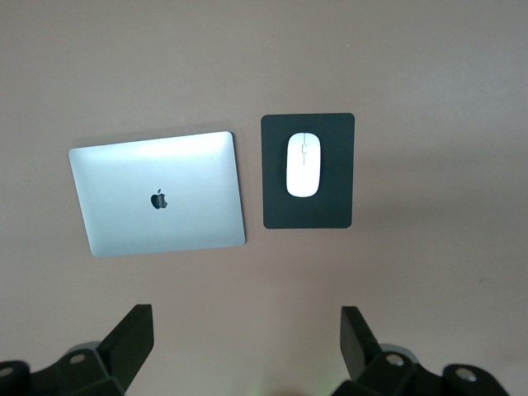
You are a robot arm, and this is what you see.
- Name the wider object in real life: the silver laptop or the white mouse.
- the silver laptop
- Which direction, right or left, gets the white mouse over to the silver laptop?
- left
